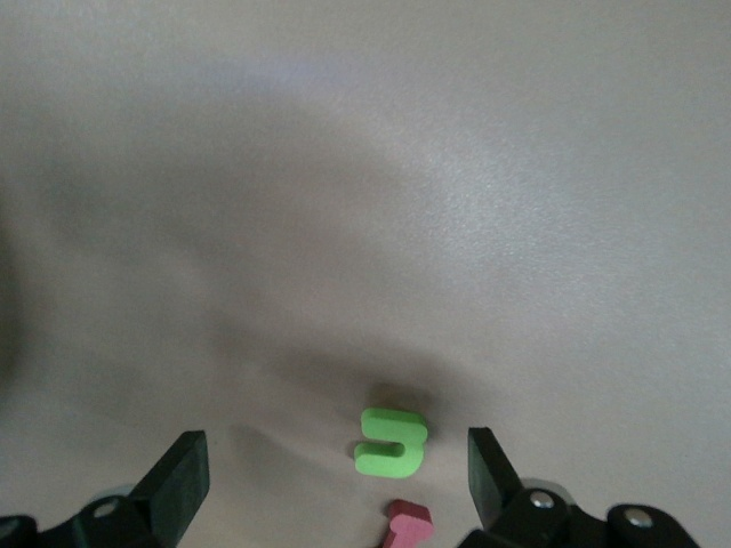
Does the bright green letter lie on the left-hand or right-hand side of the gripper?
right
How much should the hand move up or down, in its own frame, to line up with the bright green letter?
up: 2 millimeters
